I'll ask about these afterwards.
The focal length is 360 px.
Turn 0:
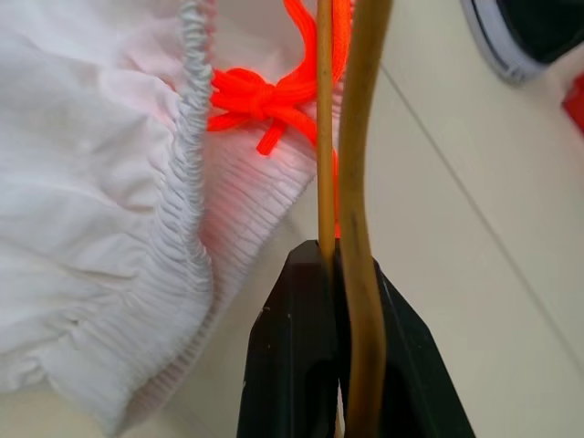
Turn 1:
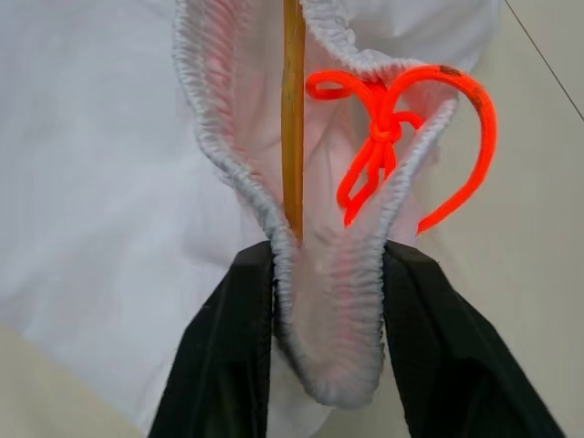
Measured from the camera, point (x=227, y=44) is 9 cm away.
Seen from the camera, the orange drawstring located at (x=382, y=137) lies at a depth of 10 cm.
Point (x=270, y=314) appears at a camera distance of 7 cm.
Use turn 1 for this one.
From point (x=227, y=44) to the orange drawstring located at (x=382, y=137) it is 5 cm.
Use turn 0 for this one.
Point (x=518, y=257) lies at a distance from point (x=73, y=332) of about 27 cm.
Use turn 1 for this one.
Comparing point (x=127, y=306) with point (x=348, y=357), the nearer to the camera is point (x=348, y=357).
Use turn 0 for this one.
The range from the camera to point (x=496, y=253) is 24 cm.
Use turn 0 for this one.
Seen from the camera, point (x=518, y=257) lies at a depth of 25 cm.
